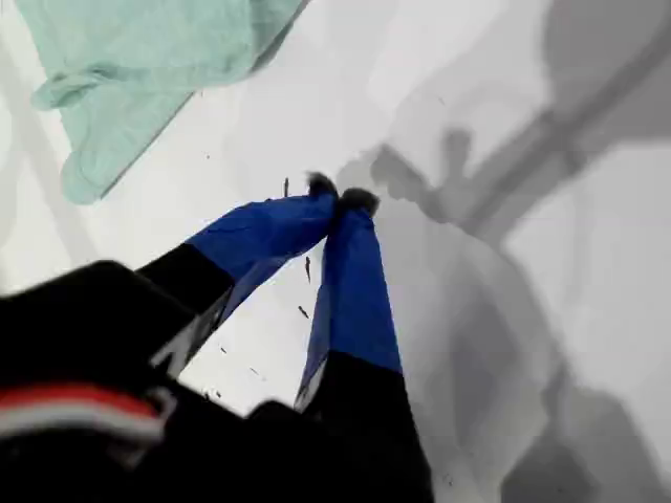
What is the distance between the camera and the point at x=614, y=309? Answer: ~13.1cm
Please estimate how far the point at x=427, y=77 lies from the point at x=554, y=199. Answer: ~4.7cm
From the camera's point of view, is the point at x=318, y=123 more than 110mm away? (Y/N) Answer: Y
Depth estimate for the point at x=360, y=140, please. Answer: ~15.9cm
